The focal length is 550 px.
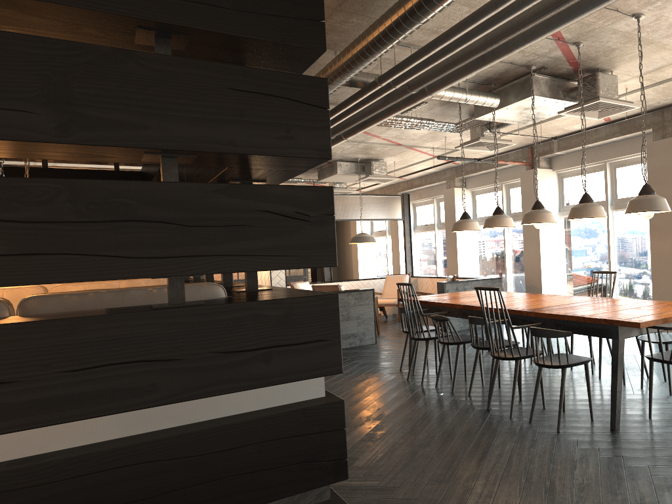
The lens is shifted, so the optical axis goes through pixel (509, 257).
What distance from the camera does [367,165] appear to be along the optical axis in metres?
10.2

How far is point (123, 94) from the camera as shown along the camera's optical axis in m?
1.60

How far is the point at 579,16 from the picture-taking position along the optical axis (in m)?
3.28

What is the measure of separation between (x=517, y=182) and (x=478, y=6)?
6.68 metres

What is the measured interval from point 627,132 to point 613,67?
7.97 ft

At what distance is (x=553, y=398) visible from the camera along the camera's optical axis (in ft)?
15.7

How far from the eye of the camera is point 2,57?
144 centimetres

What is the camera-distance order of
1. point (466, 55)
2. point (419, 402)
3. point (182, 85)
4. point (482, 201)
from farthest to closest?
point (482, 201) > point (419, 402) > point (466, 55) > point (182, 85)

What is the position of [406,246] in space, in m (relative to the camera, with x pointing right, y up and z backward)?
(-2.46, 0.27, -13.10)

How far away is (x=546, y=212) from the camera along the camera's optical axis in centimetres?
524

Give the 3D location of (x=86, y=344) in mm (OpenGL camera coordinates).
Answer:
(-1188, -244, -1537)

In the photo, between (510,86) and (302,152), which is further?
(510,86)

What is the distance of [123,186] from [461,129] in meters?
5.01

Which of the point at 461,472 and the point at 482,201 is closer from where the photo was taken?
the point at 461,472

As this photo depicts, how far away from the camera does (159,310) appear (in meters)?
1.64

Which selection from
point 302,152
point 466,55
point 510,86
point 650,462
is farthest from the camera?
point 510,86

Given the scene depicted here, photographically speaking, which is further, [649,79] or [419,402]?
[649,79]

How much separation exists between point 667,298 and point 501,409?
3.59 meters

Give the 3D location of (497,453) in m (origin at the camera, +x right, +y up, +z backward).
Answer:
(-0.07, -1.28, -3.56)

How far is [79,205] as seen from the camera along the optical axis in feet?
5.03

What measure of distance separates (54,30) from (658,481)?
3.25m

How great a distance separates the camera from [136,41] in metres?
1.77

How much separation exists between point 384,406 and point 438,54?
116 inches
